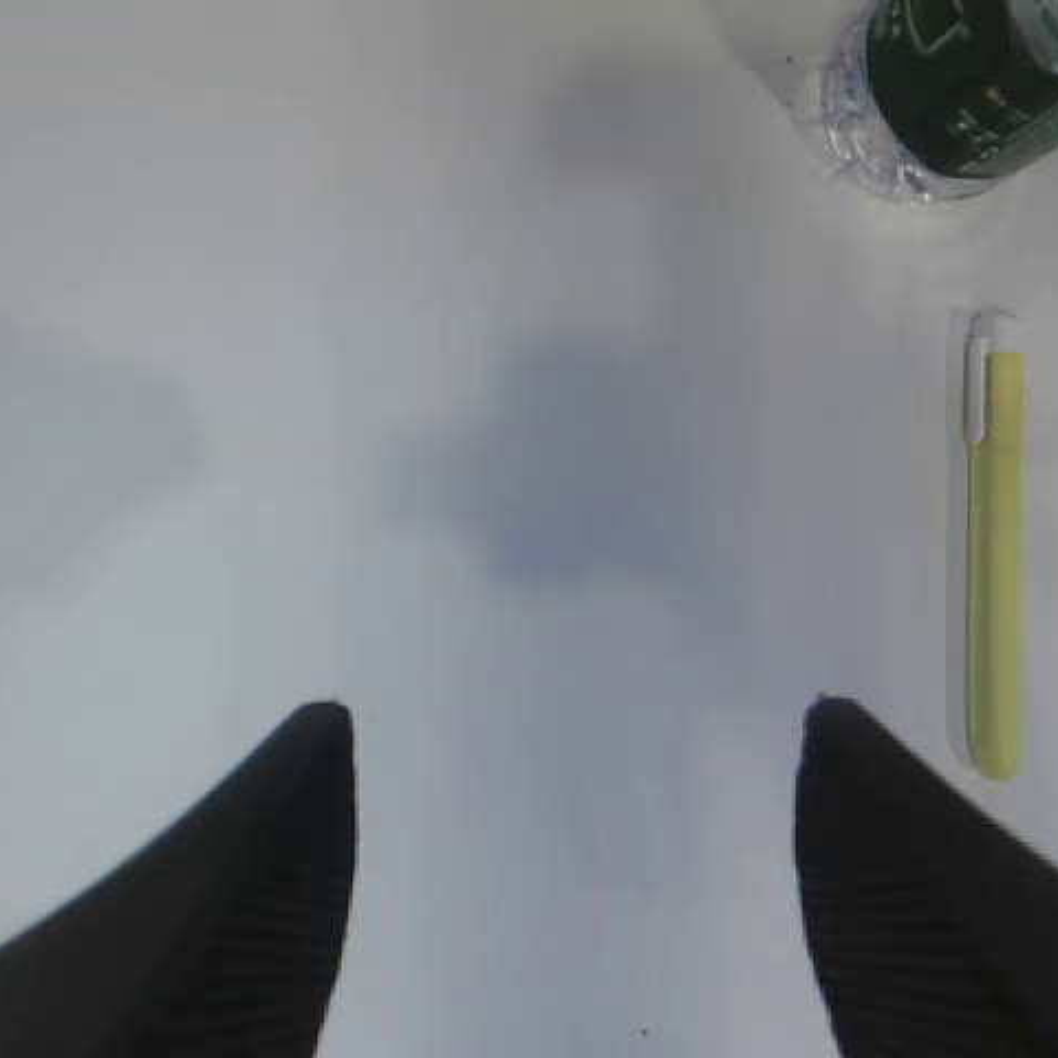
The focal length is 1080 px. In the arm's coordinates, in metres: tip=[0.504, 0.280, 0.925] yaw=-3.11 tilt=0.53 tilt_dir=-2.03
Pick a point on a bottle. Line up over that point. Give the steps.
Bottle: at (946, 93)
Where the gripper would land: (406, 678)
Offset right in the image ~ 0.120 m
Offset up in the image ~ 0.140 m
Image right, in the arm's axes = (cos(yaw), sin(yaw)) = (cos(-3.11), sin(-3.11)) = (-1.000, -0.032)
Image up, in the arm's axes = (-sin(yaw), cos(yaw)) = (0.032, -1.000)
Move = offset right * image right + offset up * image up = 0.120 * (-1.000, -0.032) + 0.140 * (0.032, -1.000) = (-0.116, -0.144) m
Goal = tip + move = (0.504, 0.280) + (-0.116, -0.144) = (0.388, 0.136) m
Distance to move = sqrt((-0.116)**2 + (-0.144)**2) = 0.185 m
Lined up to begin with (within 0.02 m)? 0.185 >= 0.02, so no
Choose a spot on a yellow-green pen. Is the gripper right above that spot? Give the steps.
Yellow-green pen: at (995, 397)
Where the gripper would land: (406, 678)
Offset right in the image ~ 0.161 m
Offset up in the image ~ 0.076 m
Image right, in the arm's axes = (cos(yaw), sin(yaw)) = (cos(-3.11), sin(-3.11)) = (-1.000, -0.032)
Image up, in the arm's axes = (-sin(yaw), cos(yaw)) = (0.032, -1.000)
Move = offset right * image right + offset up * image up = 0.161 * (-1.000, -0.032) + 0.076 * (0.032, -1.000) = (-0.159, -0.081) m
Goal = tip + move = (0.504, 0.280) + (-0.159, -0.081) = (0.345, 0.199) m
Distance to move = sqrt((-0.159)**2 + (-0.081)**2) = 0.178 m
Lined up (within 0.02 m)? 0.178 >= 0.02, so no
